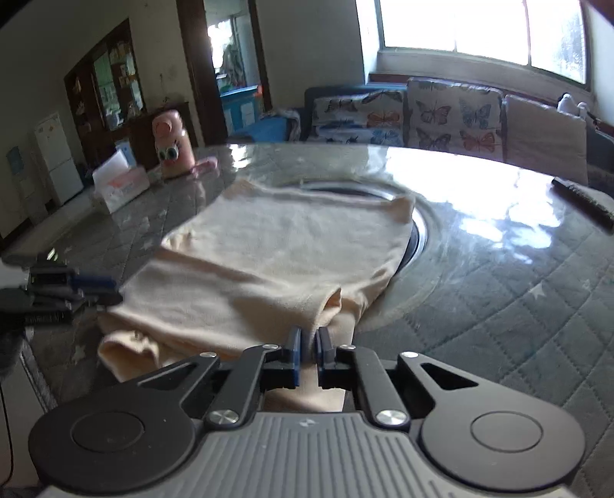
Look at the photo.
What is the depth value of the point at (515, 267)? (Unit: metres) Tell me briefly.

It's about 0.248 m away.

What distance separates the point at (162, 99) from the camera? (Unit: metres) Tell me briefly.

2.376 m, roughly.

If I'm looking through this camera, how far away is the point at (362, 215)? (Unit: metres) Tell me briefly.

Roughly 0.357 m from the viewpoint.

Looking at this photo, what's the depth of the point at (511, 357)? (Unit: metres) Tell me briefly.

0.173 m, roughly.

